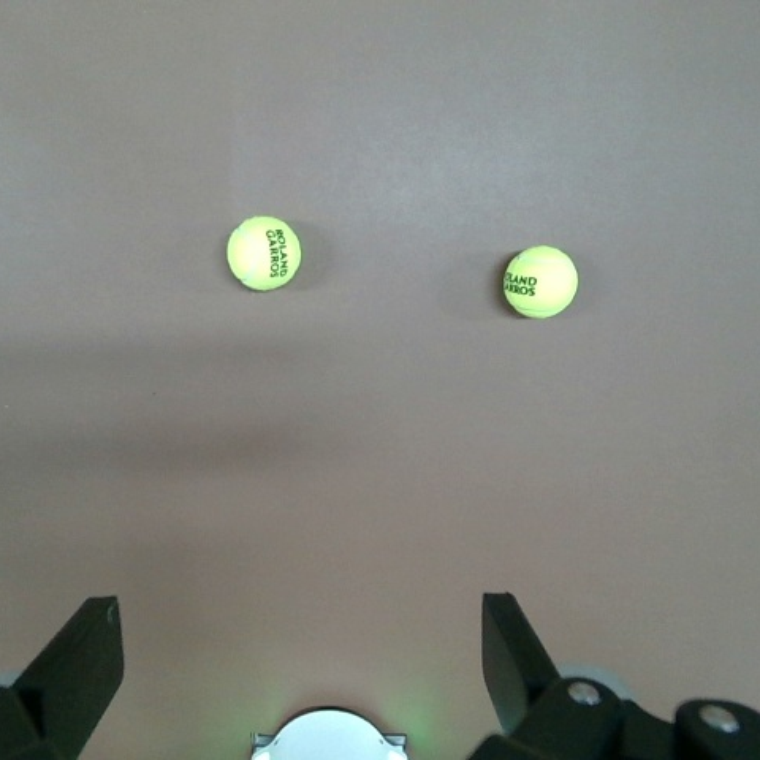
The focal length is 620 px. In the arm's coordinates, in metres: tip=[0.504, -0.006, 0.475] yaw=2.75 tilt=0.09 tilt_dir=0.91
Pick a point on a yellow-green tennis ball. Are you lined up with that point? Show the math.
Yellow-green tennis ball: pixel (263, 249)
Spot straight below the gripper: (339, 345)
Gap right in the image: about -0.067 m
Gap up in the image: about 0.098 m
Image right, in the arm's axes = (cos(yaw), sin(yaw)) = (cos(2.75), sin(2.75)) = (-0.924, 0.382)
Image up, in the arm's axes = (-sin(yaw), cos(yaw)) = (-0.382, -0.924)
Move = gap right * image right + gap up * image up = -0.067 * (-0.924, 0.382) + 0.098 * (-0.382, -0.924) = (0.024, -0.116) m
Goal = tip + move = (0.504, -0.006) + (0.024, -0.116) = (0.528, -0.122) m
Length of the move = sqrt(0.024^2 + (-0.116)^2) = 0.118 m
Lined up (within 0.02 m)? 0.118 >= 0.02, so no
